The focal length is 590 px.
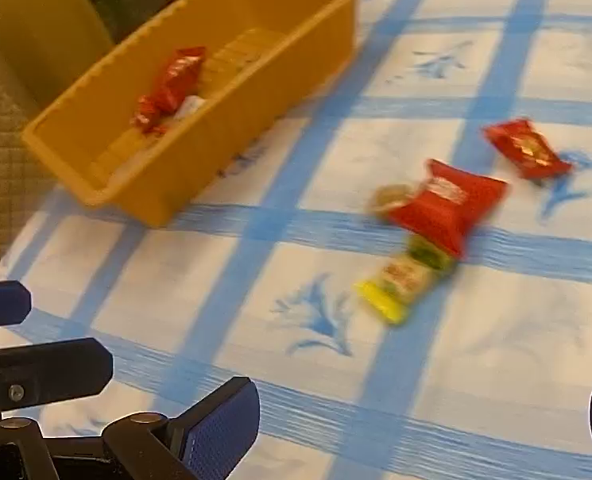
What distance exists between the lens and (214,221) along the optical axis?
399 millimetres

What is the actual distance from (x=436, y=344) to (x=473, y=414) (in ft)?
0.135

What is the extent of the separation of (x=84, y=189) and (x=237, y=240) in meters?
0.107

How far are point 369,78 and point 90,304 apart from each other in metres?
0.262

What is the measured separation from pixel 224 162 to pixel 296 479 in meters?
0.243

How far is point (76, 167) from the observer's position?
502mm

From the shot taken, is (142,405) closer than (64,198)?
Yes

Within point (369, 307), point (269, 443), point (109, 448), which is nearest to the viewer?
point (109, 448)

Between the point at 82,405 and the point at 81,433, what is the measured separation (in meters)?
0.019

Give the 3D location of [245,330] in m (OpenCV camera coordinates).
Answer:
(-0.029, 0.050, 0.327)

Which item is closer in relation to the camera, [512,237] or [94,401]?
[512,237]

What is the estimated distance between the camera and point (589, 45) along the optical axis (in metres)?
0.370

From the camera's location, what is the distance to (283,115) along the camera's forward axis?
448mm

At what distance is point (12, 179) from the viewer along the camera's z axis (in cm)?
104.7

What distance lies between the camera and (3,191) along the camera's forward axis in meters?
1.038

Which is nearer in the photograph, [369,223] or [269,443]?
[269,443]

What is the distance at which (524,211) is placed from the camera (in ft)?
0.988

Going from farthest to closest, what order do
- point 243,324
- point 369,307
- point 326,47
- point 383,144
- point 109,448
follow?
point 326,47
point 383,144
point 243,324
point 369,307
point 109,448

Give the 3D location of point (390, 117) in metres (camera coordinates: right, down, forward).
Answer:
(0.063, -0.084, 0.397)

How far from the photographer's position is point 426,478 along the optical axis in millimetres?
234

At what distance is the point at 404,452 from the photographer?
24.6 centimetres

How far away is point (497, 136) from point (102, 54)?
34.90 inches

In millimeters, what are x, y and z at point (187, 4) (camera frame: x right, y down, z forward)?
(-113, -224, 538)
